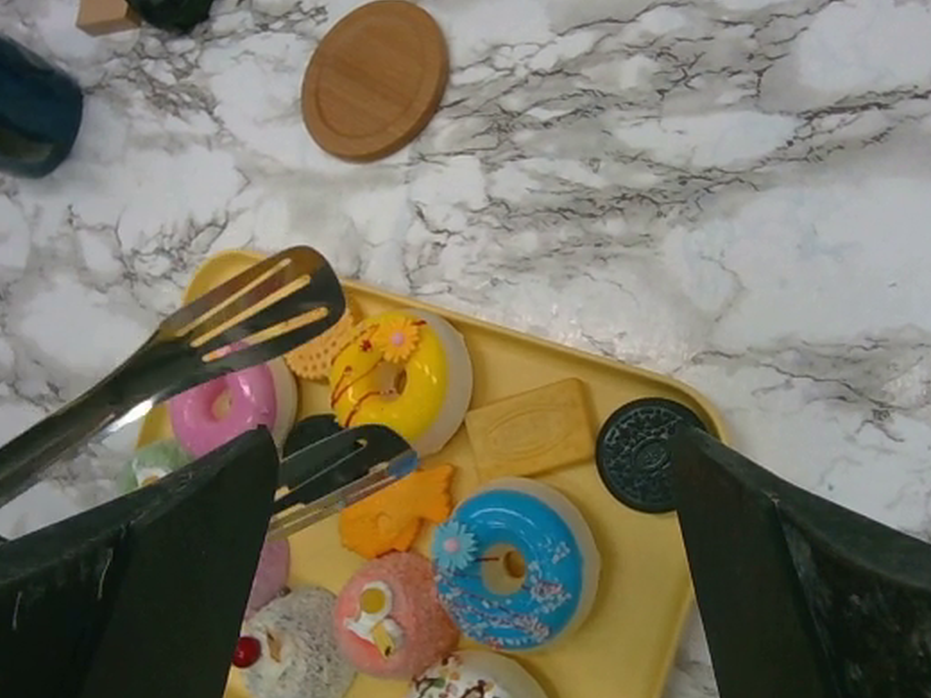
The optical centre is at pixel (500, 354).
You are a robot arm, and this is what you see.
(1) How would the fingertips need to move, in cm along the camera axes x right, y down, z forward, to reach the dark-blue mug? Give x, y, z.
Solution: (-30.5, -17.3, 28.2)
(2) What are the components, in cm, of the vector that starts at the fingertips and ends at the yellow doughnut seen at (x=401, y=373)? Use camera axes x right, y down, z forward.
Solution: (-3.9, -1.1, 17.4)
